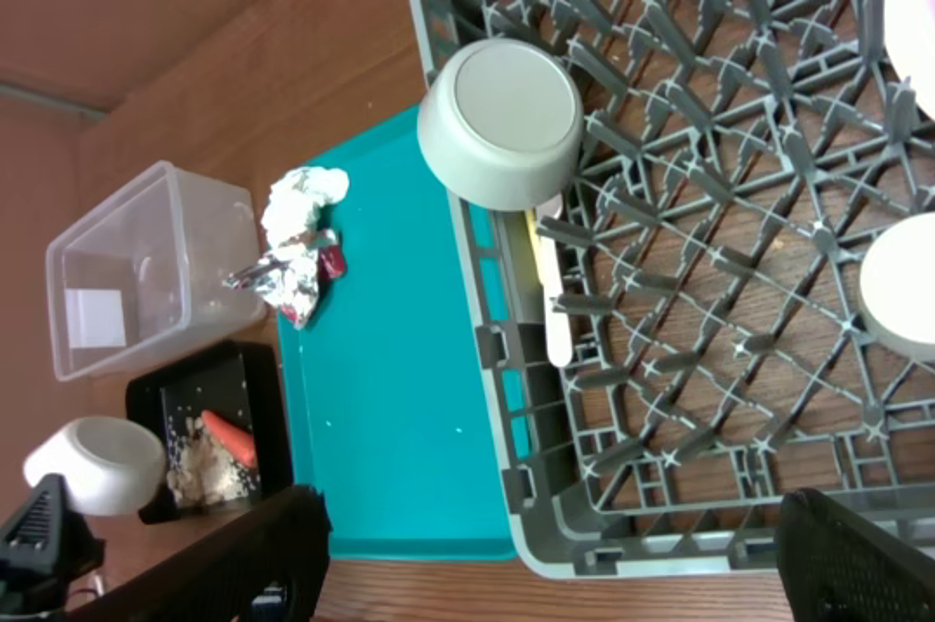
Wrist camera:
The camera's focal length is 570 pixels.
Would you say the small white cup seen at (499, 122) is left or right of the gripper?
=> It's left for the small white cup seen at (499, 122).
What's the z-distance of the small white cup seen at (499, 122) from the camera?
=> The depth is 14.2 inches.
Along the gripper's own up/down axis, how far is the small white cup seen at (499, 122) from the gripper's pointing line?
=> Moving 1.2 inches up aligns it.
